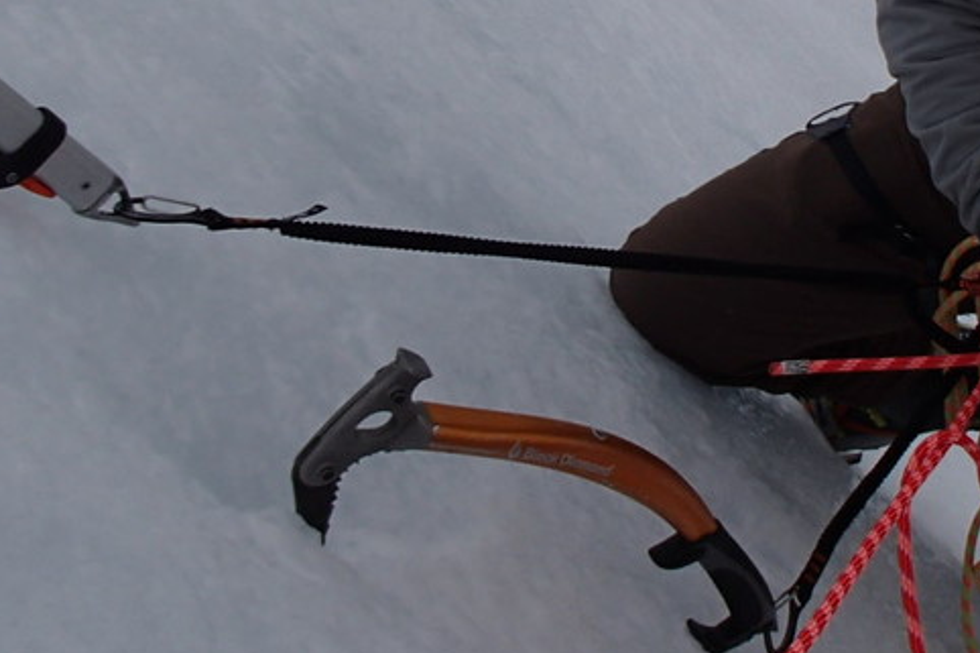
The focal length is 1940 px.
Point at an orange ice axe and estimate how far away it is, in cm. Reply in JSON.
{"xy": [537, 452], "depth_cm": 131.2}
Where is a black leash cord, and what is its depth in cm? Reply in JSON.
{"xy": [501, 249], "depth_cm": 143.5}
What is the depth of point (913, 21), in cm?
144.1
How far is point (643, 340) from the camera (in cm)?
175.1
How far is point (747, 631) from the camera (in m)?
1.43
